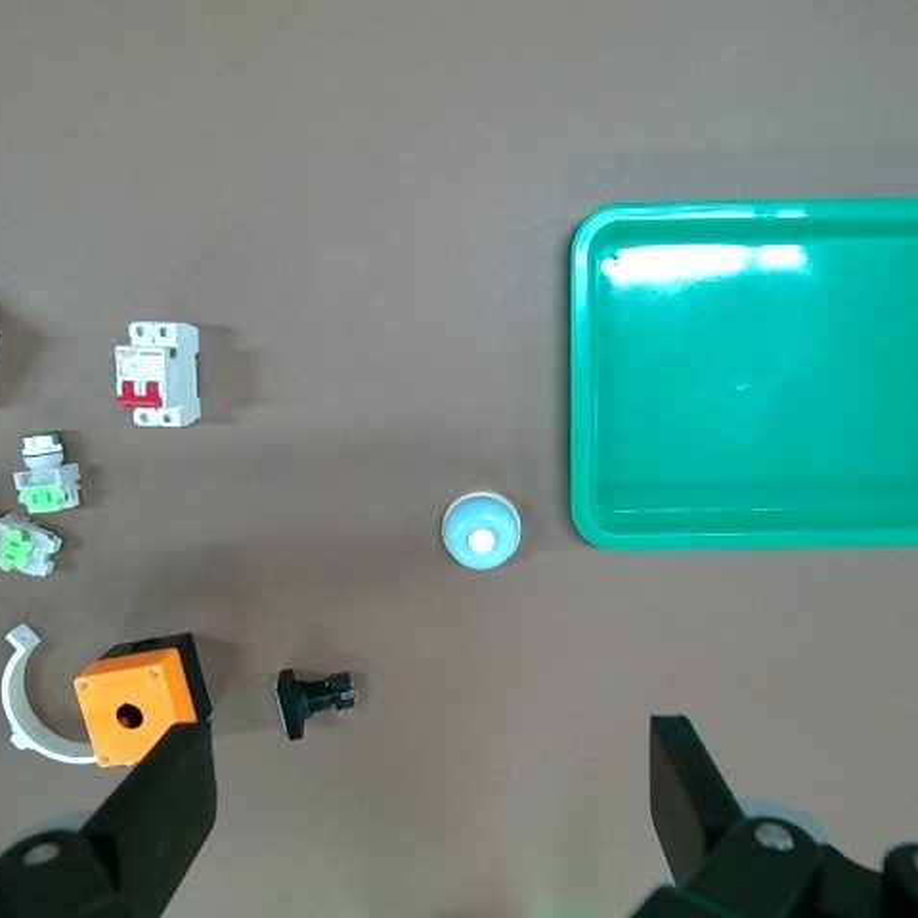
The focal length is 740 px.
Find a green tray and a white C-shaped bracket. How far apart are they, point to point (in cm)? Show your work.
Green tray: at (788, 364), depth ≈ 59.1 cm
White C-shaped bracket: at (31, 735), depth ≈ 63.6 cm
Offset across the image ≈ 71.0 cm
Depth offset = 63.6 − 59.1 = 4.5 cm
Total distance = √(offset across the image² + depth offset²) = √(71.0² + 4.5²) = 71.1 cm
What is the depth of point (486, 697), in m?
0.64
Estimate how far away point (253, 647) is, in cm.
64.0
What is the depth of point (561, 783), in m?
0.66
